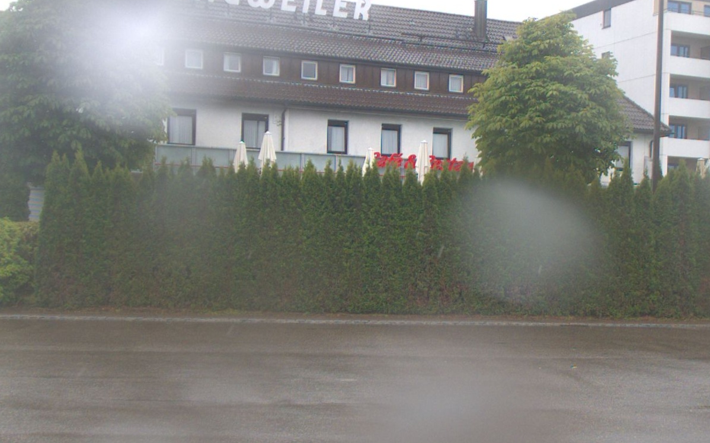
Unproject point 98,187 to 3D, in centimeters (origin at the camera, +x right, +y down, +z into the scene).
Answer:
(-518, -65, 1961)

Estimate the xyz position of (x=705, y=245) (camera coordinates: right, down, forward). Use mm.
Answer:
(7339, 478, 19725)

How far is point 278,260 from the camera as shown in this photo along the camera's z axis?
19563 millimetres

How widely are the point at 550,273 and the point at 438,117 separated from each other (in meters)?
25.5

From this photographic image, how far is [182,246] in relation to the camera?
19662 millimetres

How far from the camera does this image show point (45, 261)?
64.0 ft

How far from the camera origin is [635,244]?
64.4ft

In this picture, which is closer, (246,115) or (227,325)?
(227,325)

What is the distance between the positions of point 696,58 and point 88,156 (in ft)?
188

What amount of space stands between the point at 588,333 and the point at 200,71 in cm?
2617

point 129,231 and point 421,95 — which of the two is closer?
point 129,231

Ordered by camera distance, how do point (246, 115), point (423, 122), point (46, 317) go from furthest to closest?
point (423, 122) > point (246, 115) > point (46, 317)

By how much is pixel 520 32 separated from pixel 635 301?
7.35 metres

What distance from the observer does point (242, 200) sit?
64.5 feet

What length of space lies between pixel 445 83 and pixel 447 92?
0.40 m

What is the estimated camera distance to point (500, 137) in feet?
72.3

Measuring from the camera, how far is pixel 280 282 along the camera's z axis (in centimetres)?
1956

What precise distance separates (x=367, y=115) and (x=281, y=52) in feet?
15.6

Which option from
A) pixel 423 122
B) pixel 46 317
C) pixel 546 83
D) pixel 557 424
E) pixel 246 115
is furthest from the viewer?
pixel 423 122

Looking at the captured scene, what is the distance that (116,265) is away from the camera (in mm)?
19529

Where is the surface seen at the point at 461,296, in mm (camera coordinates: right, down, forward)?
(2217, 1474, 19713)

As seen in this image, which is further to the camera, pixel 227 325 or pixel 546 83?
pixel 546 83

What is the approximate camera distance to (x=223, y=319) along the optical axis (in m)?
18.4
